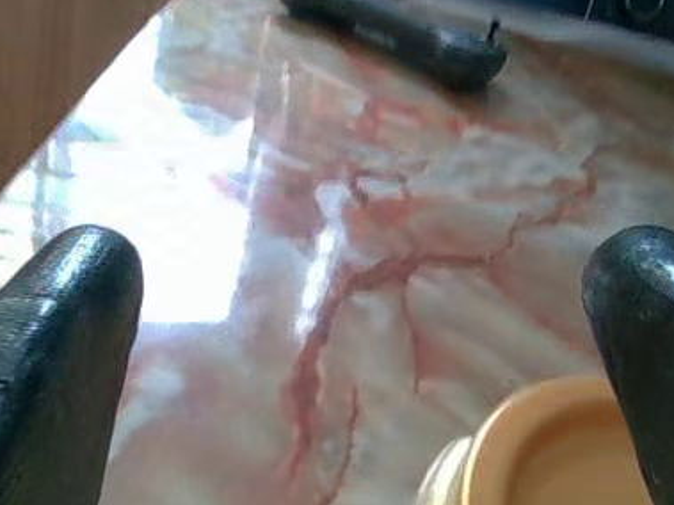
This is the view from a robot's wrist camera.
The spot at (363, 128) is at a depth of 45.9 cm.
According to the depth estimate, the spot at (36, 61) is 99.5 cm from the camera.
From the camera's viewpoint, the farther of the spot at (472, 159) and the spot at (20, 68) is the spot at (20, 68).
